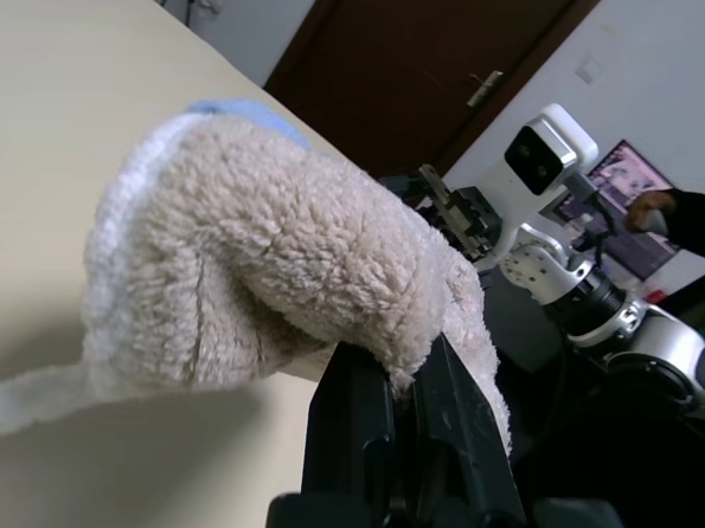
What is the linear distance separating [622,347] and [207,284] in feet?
1.620

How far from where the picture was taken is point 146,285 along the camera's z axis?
8.2 cm

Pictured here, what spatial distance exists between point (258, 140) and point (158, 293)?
0.034 meters

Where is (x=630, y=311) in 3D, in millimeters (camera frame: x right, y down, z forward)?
(276, 48, 464)

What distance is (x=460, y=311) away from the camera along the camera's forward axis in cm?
11.9

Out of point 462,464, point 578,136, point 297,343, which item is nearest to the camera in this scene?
point 462,464

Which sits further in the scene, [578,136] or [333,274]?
[578,136]

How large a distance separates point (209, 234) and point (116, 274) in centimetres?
1.8

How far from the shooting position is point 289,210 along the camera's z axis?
8.5 centimetres

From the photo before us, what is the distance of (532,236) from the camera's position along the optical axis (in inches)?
16.78

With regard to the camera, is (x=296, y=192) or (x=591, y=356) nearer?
(x=296, y=192)

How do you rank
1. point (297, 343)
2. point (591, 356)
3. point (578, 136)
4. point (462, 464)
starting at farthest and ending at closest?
point (591, 356), point (578, 136), point (297, 343), point (462, 464)

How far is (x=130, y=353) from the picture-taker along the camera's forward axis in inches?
3.35

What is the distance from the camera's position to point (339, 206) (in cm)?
8.8

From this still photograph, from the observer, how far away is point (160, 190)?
0.265 ft

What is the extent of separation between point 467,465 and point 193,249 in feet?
0.189

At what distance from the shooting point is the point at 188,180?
81mm

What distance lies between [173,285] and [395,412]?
47mm

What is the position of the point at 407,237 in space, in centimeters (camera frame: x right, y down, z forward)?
(1.1, -0.5, 9.4)

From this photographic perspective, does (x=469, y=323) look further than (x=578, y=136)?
No

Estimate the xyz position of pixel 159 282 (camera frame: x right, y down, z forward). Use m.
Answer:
(-0.034, 0.003, 0.081)

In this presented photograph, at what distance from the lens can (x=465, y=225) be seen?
1.215 ft

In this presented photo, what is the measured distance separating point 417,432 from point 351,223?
3.9cm
